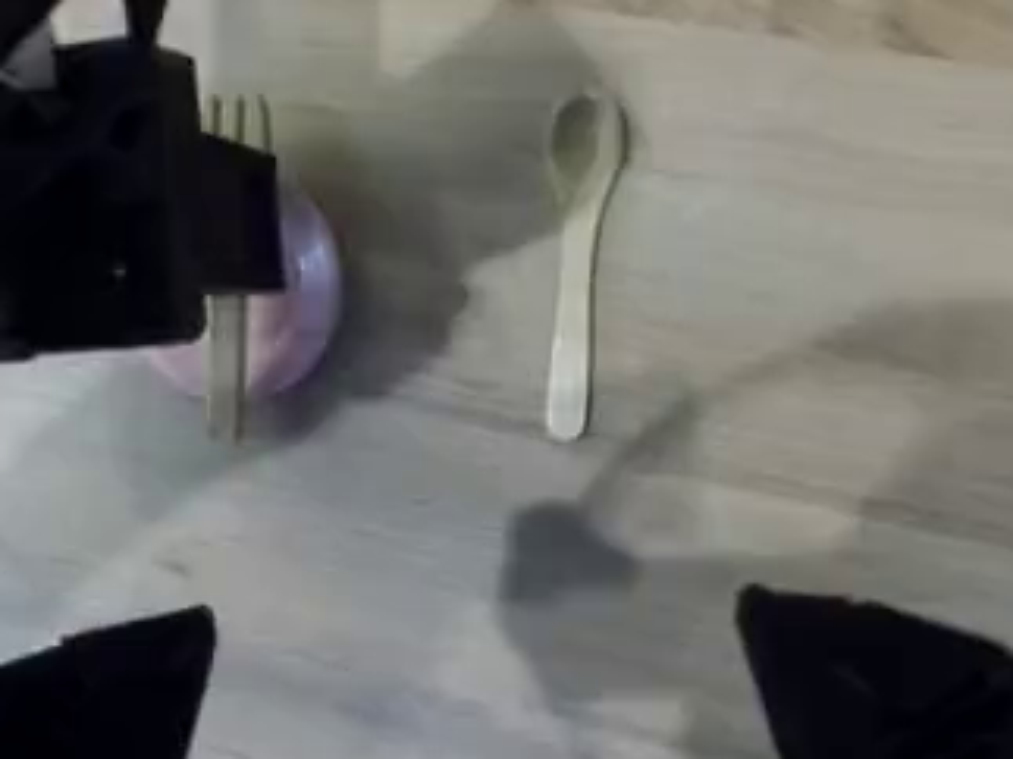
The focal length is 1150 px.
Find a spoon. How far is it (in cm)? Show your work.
Position in the image: (584, 246)
Opposite edges: (582, 438), (591, 93)
Size in the image = sqrt((591 - 582)^2 + (438 - 93)^2) = 345 px
True size: about 10.9 cm
Distance from the camera = focal length * true size / size in the image = 1150 * 10.9 / 345 = 36.3 cm
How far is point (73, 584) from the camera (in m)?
0.431
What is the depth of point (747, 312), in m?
0.359
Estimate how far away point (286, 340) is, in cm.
38.5
